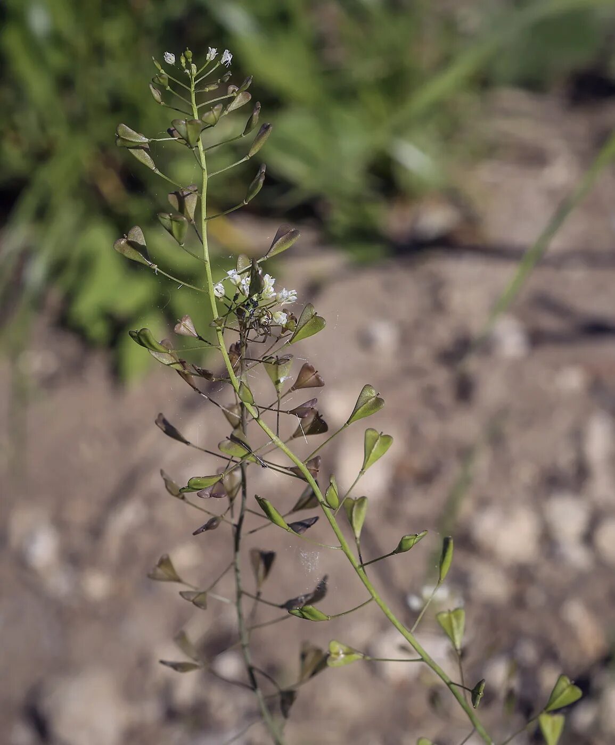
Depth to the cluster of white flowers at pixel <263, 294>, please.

~19.3cm

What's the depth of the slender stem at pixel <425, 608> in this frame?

~21.3cm

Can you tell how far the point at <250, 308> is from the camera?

~19.3cm

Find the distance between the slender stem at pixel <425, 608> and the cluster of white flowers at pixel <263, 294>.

~6.6cm

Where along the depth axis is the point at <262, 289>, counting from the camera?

~19.3cm

